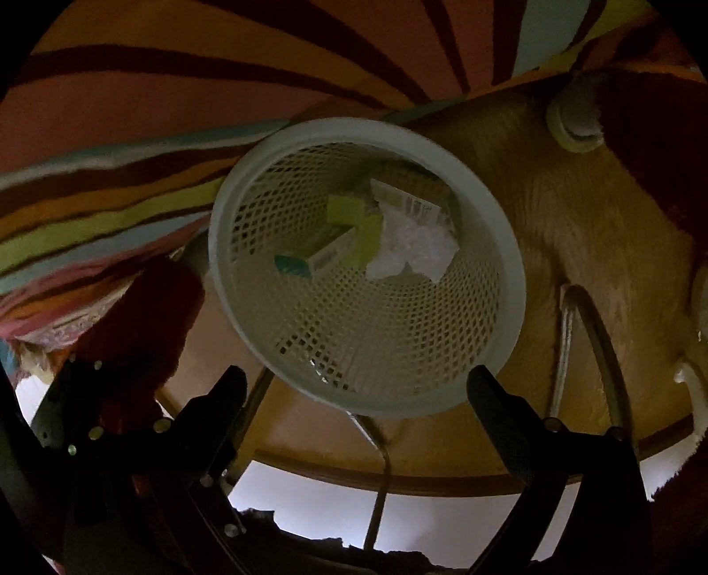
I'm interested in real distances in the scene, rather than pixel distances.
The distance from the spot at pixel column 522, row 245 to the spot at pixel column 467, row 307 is 0.178 m.
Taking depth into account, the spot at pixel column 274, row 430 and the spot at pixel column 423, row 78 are 1.053 m apart.
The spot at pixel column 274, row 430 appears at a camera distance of 0.882 m.
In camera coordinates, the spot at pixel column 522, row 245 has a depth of 0.333 m.
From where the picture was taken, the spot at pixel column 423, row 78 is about 0.119 m away.
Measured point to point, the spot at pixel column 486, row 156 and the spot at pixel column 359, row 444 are 0.780 m apart.
